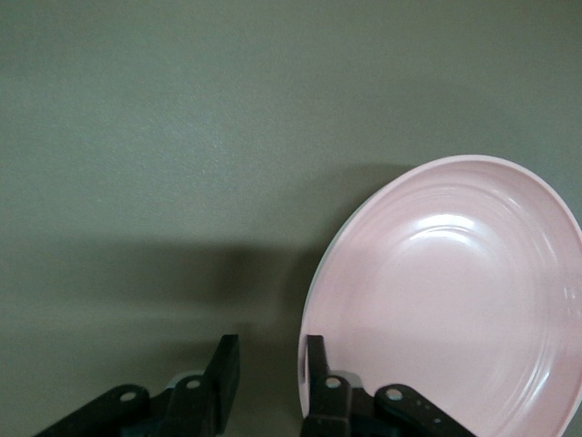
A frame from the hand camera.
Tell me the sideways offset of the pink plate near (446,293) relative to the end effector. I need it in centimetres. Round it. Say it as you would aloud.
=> Ten centimetres right.
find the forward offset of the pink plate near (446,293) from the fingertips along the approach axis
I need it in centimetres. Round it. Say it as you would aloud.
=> Four centimetres.
